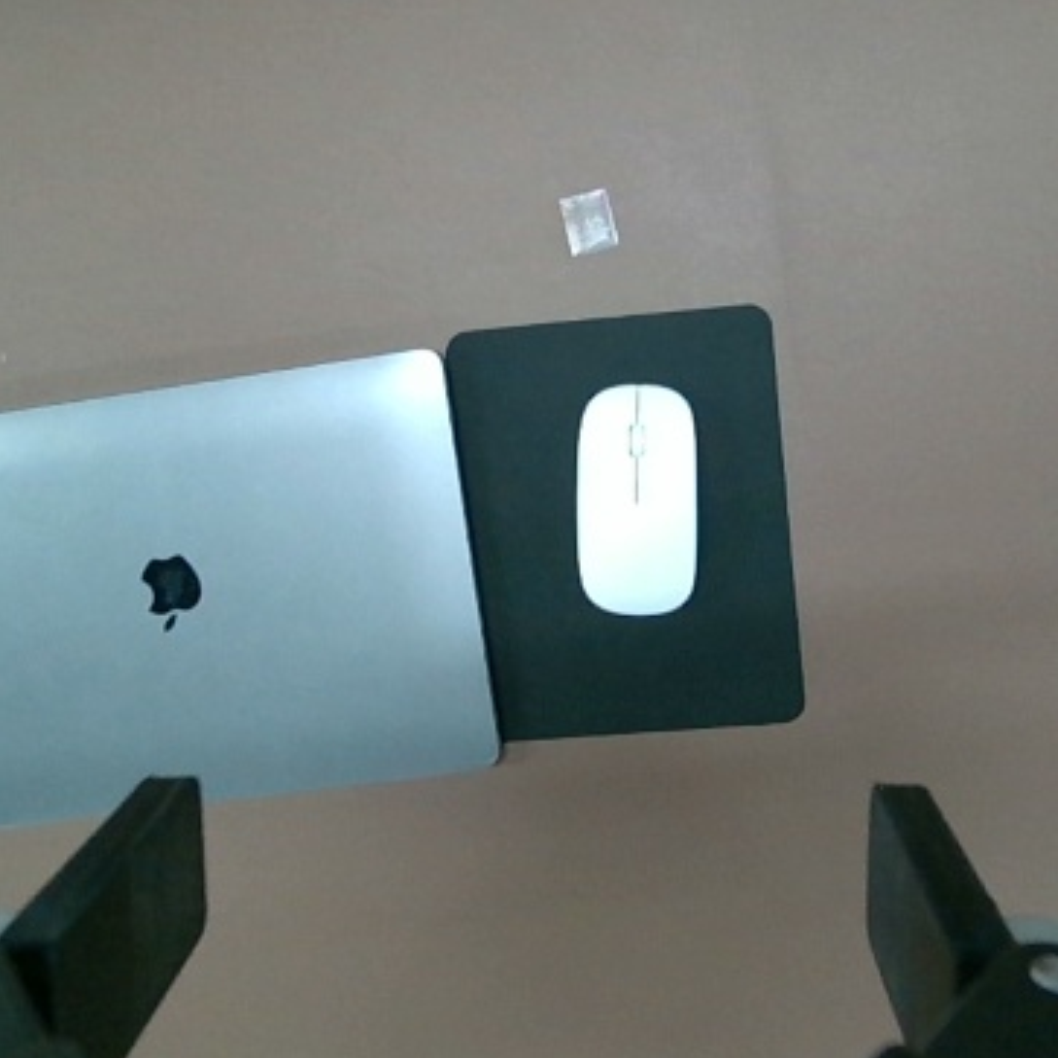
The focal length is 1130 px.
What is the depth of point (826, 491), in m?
0.555
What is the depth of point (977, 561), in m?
0.551
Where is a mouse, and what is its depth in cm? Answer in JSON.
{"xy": [636, 459], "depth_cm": 55.5}
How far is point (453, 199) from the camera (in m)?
0.564
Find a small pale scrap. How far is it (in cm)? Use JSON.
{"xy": [584, 211], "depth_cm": 55.9}
